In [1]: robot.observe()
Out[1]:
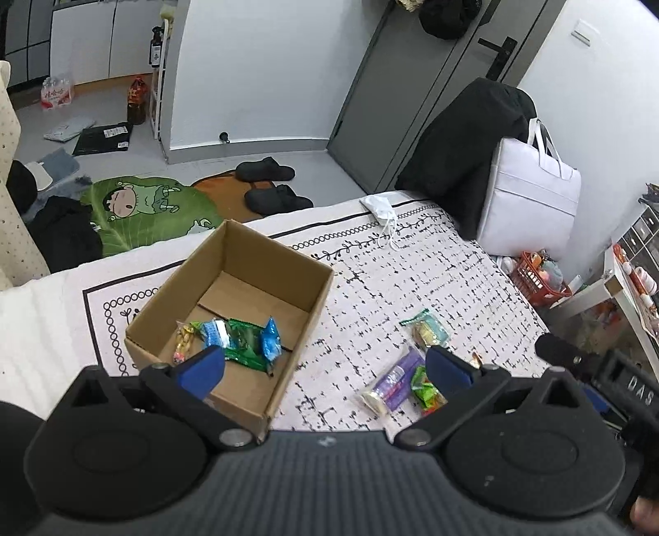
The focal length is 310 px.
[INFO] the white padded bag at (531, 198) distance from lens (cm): 61.0
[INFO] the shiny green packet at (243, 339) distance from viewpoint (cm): 34.0
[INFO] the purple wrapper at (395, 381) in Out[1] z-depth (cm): 36.9
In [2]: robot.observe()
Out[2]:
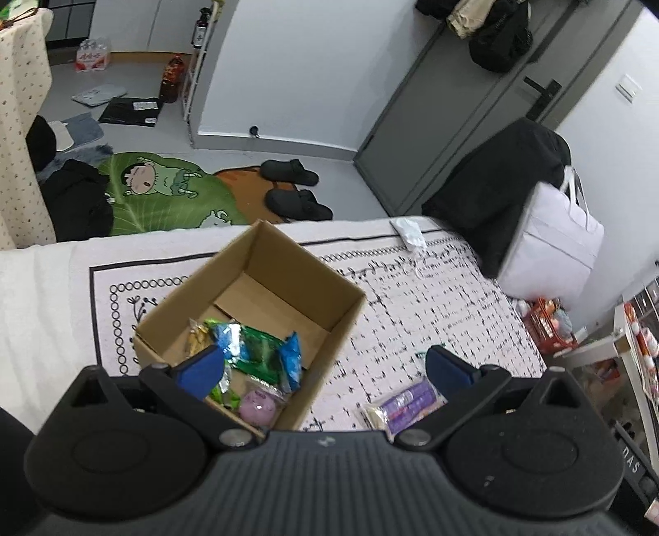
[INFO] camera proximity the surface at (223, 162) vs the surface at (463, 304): surface at (463, 304)
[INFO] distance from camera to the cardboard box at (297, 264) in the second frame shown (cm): 36.2
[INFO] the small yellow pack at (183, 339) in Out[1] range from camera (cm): 32.4
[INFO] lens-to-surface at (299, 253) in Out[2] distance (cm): 35.1
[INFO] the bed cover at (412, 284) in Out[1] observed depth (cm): 52.7
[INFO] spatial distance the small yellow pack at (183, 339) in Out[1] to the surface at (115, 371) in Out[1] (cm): 10.0
